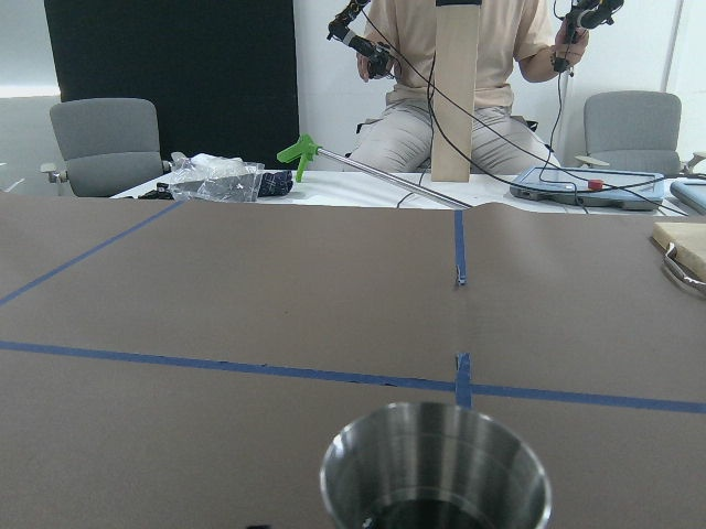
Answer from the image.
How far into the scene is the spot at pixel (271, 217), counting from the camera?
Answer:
68.1 cm
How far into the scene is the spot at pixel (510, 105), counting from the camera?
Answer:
168.2 cm
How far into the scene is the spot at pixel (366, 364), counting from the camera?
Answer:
35.7 cm
